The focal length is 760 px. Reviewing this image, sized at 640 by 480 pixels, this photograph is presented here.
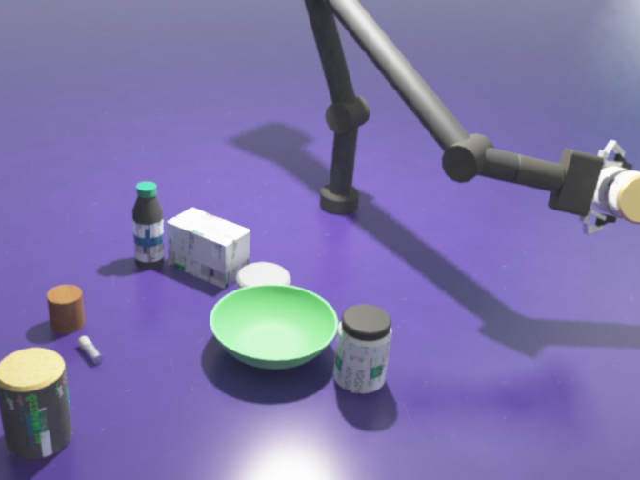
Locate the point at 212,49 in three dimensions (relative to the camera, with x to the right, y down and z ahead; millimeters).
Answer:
(-327, -583, 2331)

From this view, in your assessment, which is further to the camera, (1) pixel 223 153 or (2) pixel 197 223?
(1) pixel 223 153

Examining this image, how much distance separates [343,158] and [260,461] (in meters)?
0.669

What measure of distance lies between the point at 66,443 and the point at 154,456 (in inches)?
4.14

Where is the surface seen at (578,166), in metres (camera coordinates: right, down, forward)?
(0.384, -0.110, 1.117)

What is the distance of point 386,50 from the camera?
3.941 ft

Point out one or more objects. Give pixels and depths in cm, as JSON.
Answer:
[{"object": "box", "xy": [208, 247], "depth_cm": 120.1}, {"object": "can", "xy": [630, 195], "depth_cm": 109.3}, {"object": "jar", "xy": [362, 349], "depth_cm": 98.2}]

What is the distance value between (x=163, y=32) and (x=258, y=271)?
1.477 meters

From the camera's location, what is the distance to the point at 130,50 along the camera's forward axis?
2.256 m

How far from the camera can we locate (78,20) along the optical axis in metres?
2.480

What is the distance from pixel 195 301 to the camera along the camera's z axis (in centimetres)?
118.5

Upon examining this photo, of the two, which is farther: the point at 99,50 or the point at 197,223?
the point at 99,50

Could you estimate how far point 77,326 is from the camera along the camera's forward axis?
1097 millimetres

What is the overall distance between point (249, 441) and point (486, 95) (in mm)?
1497

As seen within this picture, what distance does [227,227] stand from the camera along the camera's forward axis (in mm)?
1227

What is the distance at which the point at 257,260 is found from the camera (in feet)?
4.269

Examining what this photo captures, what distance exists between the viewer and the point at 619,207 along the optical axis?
1.098 metres
